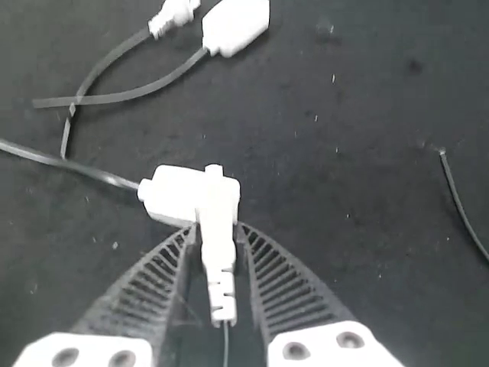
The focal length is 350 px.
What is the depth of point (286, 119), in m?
0.23
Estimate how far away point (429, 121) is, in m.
0.23
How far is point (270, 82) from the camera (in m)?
0.25
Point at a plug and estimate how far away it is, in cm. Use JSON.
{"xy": [233, 23], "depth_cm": 26.0}
